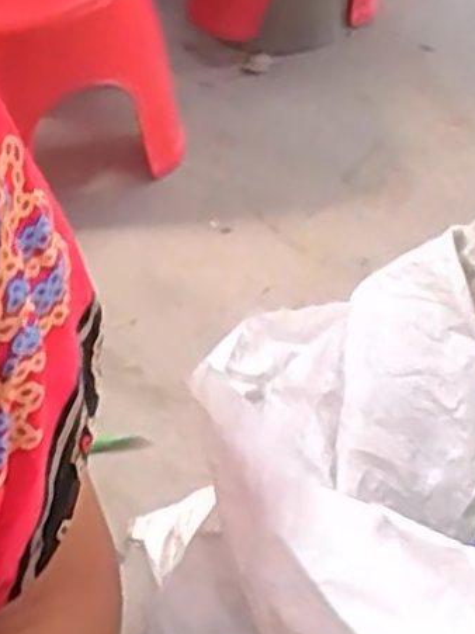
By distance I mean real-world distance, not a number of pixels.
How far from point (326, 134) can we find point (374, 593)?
996mm

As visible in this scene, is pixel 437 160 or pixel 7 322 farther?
pixel 437 160

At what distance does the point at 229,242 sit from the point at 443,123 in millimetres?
363

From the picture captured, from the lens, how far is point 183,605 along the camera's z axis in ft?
1.24

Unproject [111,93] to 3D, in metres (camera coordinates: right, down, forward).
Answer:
(-0.140, -0.247, 0.975)

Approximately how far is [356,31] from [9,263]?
1.10 meters

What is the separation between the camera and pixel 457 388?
34.4cm

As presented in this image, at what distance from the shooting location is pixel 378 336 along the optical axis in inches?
14.28

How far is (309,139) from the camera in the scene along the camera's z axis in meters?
1.19

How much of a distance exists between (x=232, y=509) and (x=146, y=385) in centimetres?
64.1

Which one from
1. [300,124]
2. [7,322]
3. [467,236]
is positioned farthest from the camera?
[300,124]

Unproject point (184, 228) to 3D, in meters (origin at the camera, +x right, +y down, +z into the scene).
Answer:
(-0.065, -0.110, 1.109)

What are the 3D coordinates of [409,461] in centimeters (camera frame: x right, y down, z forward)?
(6.3, 5.2, 33.6)

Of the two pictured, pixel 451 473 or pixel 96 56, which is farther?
pixel 96 56

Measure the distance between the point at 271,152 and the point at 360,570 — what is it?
3.149ft

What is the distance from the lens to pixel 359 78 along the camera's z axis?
1253mm

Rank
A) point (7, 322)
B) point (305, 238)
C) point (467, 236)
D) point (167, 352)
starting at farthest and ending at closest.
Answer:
point (305, 238) > point (167, 352) > point (467, 236) > point (7, 322)

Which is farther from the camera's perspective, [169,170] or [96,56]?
[169,170]

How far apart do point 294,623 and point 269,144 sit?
948mm

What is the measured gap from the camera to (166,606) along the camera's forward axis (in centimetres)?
38.0

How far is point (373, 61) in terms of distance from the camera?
1262 mm

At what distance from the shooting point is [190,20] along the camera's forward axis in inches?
47.51

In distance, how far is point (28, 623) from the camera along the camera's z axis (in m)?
0.30
